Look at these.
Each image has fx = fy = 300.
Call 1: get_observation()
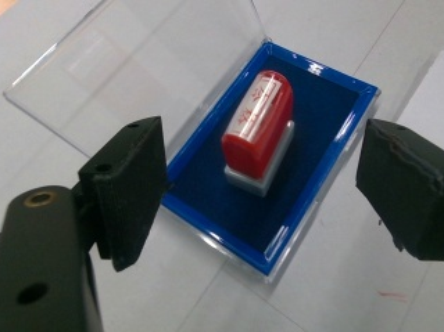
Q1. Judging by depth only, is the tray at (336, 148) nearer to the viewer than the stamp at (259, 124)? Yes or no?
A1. No.

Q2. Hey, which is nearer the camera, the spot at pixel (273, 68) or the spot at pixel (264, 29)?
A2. The spot at pixel (273, 68).

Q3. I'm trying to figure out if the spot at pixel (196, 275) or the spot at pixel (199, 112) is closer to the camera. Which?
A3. The spot at pixel (196, 275).

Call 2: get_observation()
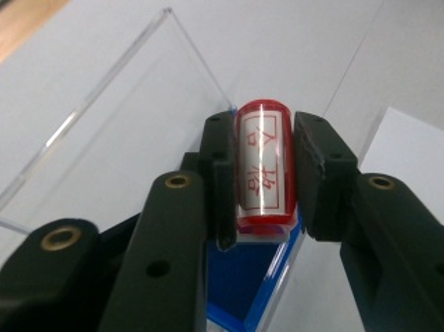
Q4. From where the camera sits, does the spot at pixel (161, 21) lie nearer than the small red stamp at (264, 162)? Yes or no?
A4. No.

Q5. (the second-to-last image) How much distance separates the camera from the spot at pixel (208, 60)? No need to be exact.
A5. 23 cm.

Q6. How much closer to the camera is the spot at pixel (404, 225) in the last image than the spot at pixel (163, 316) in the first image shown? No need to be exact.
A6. 10 cm.

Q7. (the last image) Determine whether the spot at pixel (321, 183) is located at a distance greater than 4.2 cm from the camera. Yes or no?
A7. Yes.

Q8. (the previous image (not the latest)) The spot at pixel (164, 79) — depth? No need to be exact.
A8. 23 cm.

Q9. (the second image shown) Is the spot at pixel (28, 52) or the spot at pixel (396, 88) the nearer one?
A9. The spot at pixel (396, 88).

